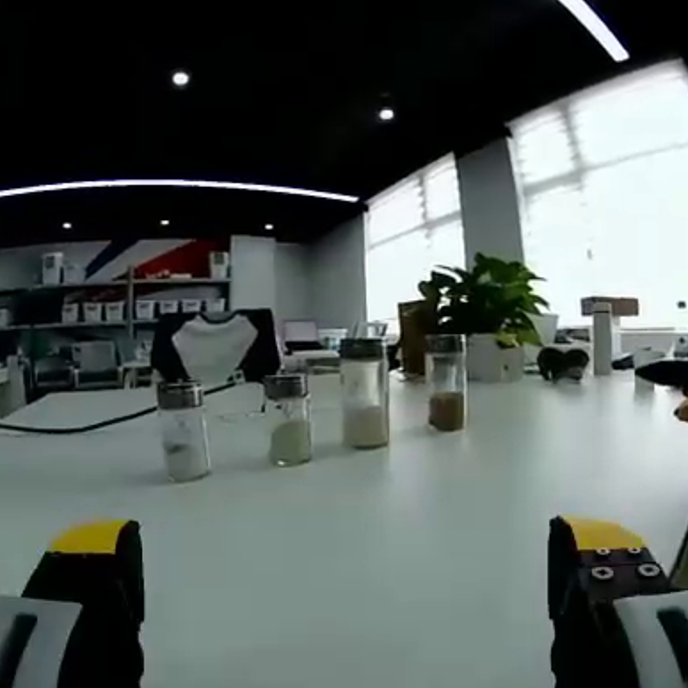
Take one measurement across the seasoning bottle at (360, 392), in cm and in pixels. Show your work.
Actual size: about 4.9 cm
Opposite edges: (341, 393), (386, 392)
Size in pixels = sqrt((386 - 341)^2 + (393 - 392)^2) = 45 px
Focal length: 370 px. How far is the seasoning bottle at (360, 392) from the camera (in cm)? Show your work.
Distance = focal length * actual size / size in pixels = 370 * 4.9 / 45 = 40.3 cm
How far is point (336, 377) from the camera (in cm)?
124.5
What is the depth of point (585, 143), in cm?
194.3
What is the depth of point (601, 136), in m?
1.814
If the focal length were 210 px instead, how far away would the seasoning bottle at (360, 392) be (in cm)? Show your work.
Distance = focal length * actual size / size in pixels = 210 * 4.9 / 45 = 22.9 cm
